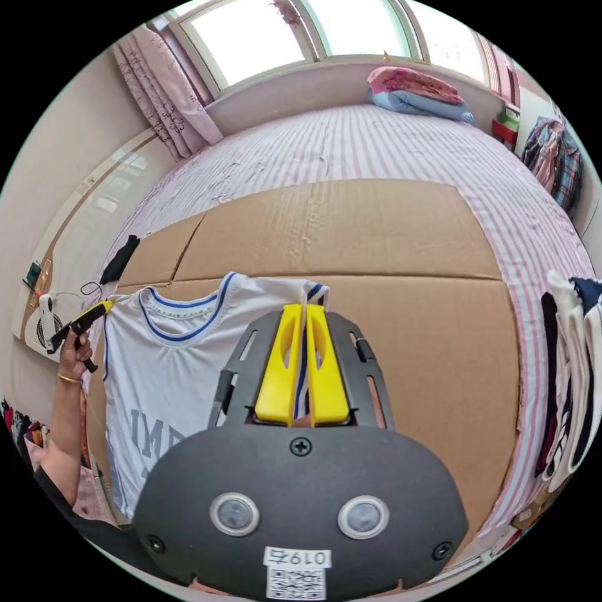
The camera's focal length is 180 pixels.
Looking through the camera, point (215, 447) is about 4 cm away.
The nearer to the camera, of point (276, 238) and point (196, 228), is point (276, 238).
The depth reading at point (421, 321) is 22 cm.
